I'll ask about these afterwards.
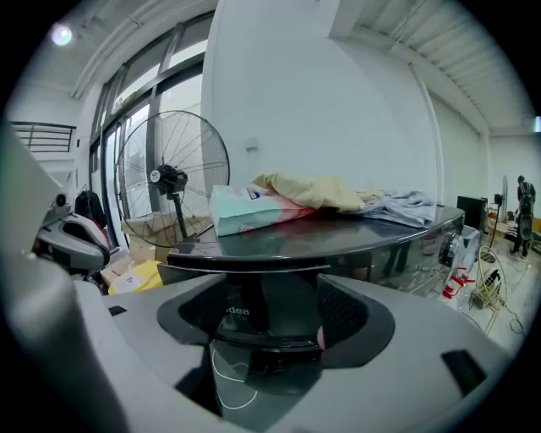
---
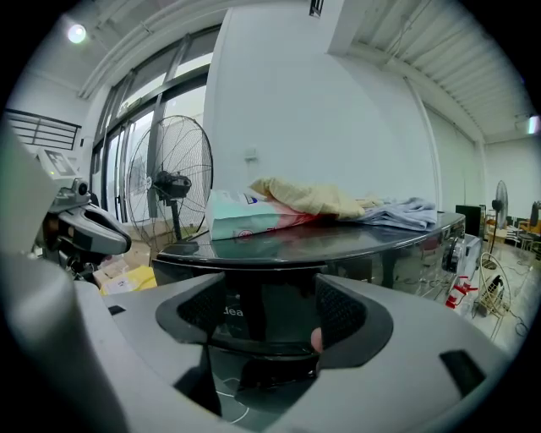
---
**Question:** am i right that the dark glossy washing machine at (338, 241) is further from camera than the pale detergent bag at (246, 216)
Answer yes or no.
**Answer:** no

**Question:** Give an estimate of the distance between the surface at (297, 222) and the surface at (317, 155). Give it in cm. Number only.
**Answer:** 79.3

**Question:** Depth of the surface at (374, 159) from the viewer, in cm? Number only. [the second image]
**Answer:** 79.8

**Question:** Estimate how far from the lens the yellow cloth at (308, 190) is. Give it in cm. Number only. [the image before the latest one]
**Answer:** 20.9

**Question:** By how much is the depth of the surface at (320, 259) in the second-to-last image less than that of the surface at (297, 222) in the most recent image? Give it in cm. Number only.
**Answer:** 11.7

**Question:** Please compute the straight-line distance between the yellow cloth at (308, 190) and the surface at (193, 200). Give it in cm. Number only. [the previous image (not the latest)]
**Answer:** 102.2

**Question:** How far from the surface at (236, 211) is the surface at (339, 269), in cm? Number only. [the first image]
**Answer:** 15.0

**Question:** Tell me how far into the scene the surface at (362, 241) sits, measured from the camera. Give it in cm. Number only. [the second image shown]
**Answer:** 11.0

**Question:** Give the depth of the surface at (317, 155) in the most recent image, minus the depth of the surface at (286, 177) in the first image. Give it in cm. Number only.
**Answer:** 61.9

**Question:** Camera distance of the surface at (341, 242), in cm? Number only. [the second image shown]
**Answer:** 11.5

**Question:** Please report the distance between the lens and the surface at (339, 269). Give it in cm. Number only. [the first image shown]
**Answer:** 11.3

